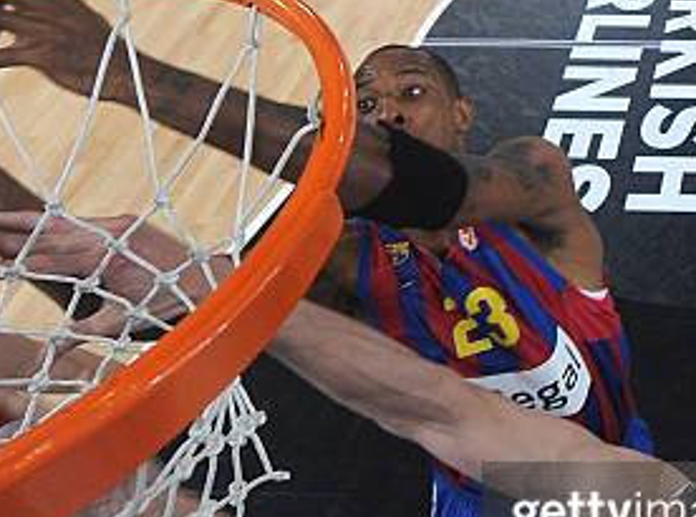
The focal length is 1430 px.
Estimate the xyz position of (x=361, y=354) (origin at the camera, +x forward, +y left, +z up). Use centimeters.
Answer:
(304, -3, -20)

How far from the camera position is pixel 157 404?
140cm

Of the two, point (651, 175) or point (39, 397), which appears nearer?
point (39, 397)

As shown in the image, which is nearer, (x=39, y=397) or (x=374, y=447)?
(x=39, y=397)

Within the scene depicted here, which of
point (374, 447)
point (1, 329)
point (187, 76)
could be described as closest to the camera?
point (1, 329)

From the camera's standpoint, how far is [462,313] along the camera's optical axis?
302 cm

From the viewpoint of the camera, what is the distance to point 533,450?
292 centimetres

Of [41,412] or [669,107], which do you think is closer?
[41,412]

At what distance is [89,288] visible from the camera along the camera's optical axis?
2195mm

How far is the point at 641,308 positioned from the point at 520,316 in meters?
0.76

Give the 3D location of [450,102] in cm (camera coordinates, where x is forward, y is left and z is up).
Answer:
(352, -25, 38)

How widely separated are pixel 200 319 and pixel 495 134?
2.87 metres

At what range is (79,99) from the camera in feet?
15.1

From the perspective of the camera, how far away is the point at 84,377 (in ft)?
8.29

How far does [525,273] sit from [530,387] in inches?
10.1

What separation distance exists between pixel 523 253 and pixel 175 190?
141cm

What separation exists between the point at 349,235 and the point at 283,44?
6.65 feet

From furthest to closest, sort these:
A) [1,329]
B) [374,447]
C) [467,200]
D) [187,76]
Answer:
[187,76] → [374,447] → [467,200] → [1,329]

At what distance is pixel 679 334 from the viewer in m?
3.58

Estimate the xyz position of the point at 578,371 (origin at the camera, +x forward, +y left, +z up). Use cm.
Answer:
(303, -49, -24)

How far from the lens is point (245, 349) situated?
1.52 m

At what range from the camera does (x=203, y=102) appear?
3.68 m

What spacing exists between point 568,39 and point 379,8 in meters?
0.68
